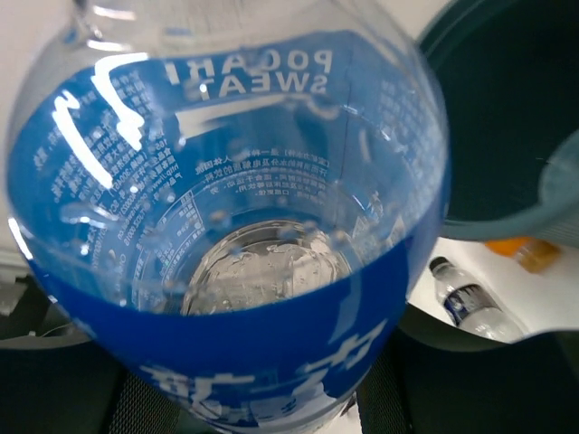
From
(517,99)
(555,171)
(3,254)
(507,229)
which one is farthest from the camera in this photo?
(3,254)

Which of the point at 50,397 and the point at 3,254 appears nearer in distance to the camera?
the point at 50,397

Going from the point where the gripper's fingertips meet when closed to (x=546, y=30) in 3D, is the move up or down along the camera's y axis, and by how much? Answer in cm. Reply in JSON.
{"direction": "up", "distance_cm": 19.2}

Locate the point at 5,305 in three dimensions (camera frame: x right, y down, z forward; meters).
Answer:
(-0.645, 0.188, 0.795)

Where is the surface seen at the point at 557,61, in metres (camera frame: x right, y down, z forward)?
(0.266, -0.159, 0.348)

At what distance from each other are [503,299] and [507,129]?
21.9 cm

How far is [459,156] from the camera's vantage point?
379 millimetres

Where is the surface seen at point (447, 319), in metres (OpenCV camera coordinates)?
(0.236, 0.146, 0.528)

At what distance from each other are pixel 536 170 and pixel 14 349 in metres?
0.53

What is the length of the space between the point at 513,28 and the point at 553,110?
0.13 m

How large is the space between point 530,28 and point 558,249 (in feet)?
0.79

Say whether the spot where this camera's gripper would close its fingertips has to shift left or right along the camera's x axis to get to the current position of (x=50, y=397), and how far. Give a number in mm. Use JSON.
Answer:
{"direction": "left", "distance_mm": 20}

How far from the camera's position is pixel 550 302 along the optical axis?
0.41 metres

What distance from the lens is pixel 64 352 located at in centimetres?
4.0

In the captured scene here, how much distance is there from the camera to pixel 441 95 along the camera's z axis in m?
0.37

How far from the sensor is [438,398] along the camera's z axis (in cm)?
3.0

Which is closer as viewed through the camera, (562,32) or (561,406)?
(561,406)

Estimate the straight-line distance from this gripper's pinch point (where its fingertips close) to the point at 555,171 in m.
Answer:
0.45

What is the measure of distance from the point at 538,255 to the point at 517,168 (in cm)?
10.5

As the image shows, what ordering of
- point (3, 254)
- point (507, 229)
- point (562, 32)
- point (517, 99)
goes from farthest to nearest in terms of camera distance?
point (3, 254) → point (517, 99) → point (562, 32) → point (507, 229)

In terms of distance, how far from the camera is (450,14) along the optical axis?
1.061ft

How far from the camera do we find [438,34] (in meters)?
0.34

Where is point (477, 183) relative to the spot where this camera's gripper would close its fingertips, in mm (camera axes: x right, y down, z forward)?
(206, -58, 225)

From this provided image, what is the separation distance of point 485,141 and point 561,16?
125 millimetres

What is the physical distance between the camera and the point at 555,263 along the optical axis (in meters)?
0.42

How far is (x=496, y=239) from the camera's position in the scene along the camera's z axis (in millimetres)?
243

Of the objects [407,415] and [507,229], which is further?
[507,229]
